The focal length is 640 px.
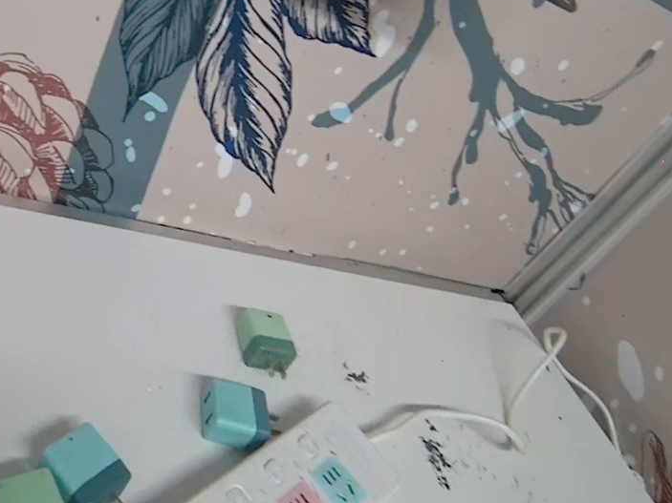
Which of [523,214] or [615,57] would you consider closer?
[615,57]

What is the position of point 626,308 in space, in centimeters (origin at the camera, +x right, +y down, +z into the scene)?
(32.4, 6.2, 89.7)

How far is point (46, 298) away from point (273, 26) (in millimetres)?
300

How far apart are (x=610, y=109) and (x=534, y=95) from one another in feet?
0.343

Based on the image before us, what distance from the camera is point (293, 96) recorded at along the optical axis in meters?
0.637

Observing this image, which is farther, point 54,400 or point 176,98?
point 176,98

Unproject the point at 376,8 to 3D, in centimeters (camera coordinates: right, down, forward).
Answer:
(2.8, -20.7, 61.4)

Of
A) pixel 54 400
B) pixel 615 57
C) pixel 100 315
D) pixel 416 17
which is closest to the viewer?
pixel 54 400

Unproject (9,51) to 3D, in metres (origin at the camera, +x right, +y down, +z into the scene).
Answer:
(-0.268, -0.156, 0.478)

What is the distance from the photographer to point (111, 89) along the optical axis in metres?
0.542

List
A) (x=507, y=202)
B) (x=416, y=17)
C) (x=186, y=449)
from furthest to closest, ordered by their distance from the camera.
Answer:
1. (x=507, y=202)
2. (x=416, y=17)
3. (x=186, y=449)

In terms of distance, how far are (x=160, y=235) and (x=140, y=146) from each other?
3.28 inches

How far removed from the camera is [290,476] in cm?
46.0

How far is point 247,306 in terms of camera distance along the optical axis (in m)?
0.614

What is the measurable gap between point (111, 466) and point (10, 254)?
7.93 inches

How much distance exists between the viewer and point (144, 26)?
52.1cm

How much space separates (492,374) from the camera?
78.2 cm

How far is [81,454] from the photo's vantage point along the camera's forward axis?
0.371 m

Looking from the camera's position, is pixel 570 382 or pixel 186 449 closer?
pixel 186 449

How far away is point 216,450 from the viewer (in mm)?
474

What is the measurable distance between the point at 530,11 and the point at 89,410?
538 mm

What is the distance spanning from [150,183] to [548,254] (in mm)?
558

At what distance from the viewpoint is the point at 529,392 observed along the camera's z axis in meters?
0.796
